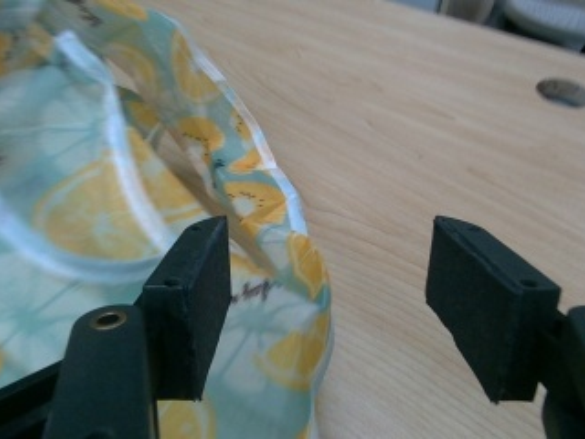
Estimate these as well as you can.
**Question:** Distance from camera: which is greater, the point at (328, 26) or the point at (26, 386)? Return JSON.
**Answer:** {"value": "point at (328, 26)"}

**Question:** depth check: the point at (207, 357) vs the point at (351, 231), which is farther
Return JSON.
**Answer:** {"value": "point at (351, 231)"}

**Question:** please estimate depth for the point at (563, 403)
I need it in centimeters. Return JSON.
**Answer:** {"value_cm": 6.5}

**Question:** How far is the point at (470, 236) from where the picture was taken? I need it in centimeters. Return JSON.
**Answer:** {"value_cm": 8.8}

